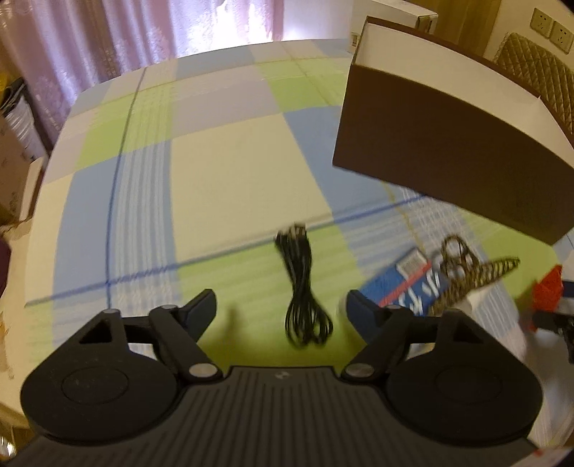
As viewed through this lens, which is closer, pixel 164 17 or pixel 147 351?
pixel 147 351

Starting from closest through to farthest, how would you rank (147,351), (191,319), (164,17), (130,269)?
(191,319) → (147,351) → (130,269) → (164,17)

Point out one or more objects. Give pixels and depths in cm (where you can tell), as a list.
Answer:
- coiled black cable (305,291)
- blue packet (402,284): 18.0 cm
- brown box (448,162): 21.7 cm
- red packet (547,291)
- checked tablecloth (233,162): 28.0 cm

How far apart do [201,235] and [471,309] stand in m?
0.243

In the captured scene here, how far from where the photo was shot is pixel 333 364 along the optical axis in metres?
0.177

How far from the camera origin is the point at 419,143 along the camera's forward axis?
215 mm

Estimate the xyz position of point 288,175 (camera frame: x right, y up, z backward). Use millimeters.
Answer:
(5, 55, -272)

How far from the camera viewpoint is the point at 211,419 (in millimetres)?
43

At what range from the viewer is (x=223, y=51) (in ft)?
1.485

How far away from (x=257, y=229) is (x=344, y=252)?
79 mm

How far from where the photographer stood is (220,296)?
0.203 meters

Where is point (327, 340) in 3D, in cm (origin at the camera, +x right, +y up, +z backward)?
(3.3, -8.4, -18.8)

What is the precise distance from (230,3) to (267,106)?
1.128m

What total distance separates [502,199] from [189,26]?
55.61 inches

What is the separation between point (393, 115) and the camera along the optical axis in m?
0.202

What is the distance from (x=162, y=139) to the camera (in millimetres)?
300

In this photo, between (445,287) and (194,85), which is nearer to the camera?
(445,287)

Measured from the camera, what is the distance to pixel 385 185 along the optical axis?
27.0cm
